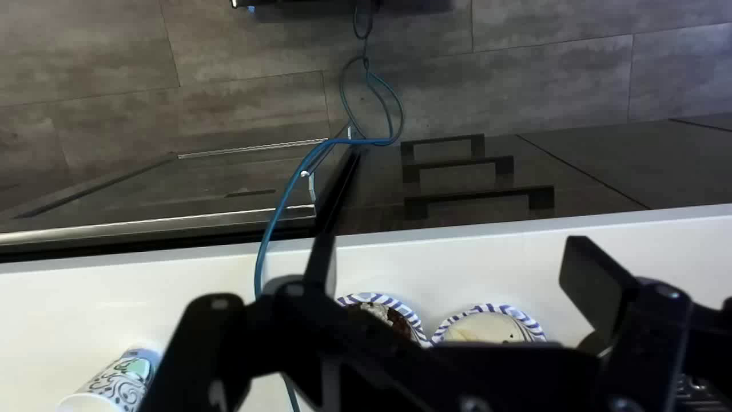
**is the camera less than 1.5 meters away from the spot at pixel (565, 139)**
Yes.

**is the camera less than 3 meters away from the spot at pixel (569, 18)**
Yes.

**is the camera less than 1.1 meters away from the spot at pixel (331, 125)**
No.

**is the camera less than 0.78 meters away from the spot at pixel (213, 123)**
No.

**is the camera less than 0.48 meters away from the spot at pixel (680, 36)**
No.

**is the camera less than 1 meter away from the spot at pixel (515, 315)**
Yes.

